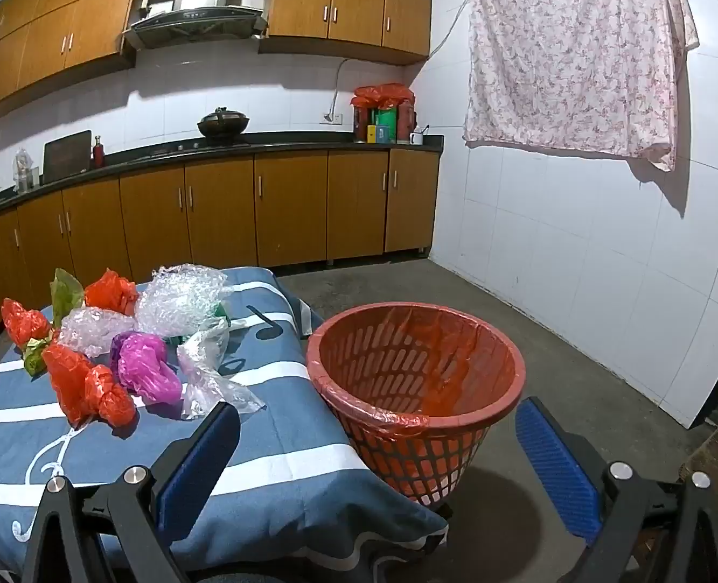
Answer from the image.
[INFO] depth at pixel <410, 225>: 6.9 ft
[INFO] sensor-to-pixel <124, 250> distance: 4.8 ft
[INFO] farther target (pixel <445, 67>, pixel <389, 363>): pixel <445, 67>
